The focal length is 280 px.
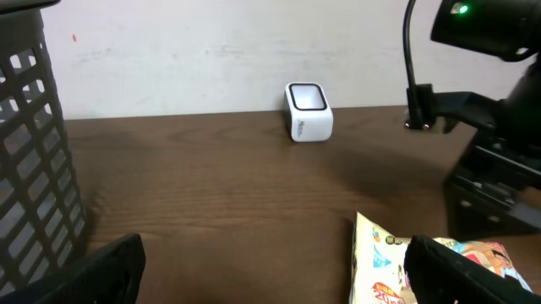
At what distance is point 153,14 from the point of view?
0.513m

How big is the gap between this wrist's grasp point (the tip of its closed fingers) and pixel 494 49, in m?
0.215

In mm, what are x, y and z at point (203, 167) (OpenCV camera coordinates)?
(-123, 26, 480)

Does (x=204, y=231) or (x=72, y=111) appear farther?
(x=72, y=111)

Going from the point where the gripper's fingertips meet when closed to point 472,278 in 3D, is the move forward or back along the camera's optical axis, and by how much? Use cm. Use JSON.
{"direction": "back", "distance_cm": 3.1}

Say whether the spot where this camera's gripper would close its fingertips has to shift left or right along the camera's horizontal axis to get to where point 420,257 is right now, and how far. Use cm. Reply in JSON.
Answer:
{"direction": "right", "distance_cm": 4.7}

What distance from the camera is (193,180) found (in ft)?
1.480

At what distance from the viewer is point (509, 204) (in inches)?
8.10

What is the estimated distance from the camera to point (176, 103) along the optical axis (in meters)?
0.616

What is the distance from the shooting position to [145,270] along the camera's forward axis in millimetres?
318

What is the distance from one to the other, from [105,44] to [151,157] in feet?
0.795

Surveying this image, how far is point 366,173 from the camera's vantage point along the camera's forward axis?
0.503 m

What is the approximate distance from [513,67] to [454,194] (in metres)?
0.824

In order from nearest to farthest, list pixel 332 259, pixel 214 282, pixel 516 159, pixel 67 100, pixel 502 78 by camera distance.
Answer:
pixel 516 159
pixel 214 282
pixel 332 259
pixel 67 100
pixel 502 78

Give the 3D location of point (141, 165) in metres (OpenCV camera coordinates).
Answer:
(-0.228, 0.023, 0.471)

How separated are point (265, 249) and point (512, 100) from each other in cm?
29.5

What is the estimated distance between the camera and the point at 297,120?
0.537 meters

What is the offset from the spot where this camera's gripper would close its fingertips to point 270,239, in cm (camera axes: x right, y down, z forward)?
(-0.4, 8.3, 27.3)

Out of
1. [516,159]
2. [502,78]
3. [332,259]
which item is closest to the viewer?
[516,159]

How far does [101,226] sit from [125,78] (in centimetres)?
33.1

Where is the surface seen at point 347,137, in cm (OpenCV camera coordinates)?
(16.3, -3.4, 60.5)

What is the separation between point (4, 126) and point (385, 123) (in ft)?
2.209

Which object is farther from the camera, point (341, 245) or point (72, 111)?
point (72, 111)

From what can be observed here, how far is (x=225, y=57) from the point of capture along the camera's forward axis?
586 millimetres

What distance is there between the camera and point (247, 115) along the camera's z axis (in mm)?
650

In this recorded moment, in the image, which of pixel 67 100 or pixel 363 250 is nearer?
pixel 363 250

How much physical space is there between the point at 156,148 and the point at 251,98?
0.246 meters
